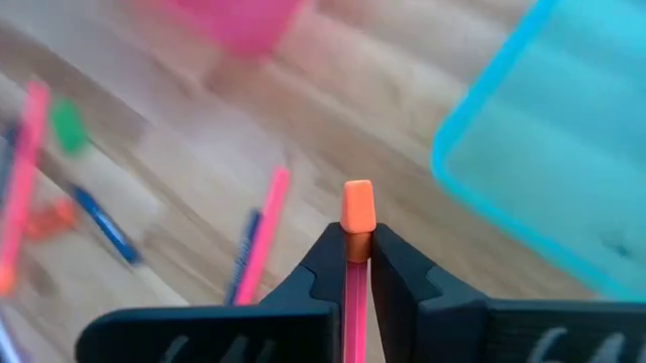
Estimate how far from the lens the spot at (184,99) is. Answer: 25.8 cm
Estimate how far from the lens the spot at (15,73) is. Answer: 30.5 cm
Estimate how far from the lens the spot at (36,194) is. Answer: 27.5 cm
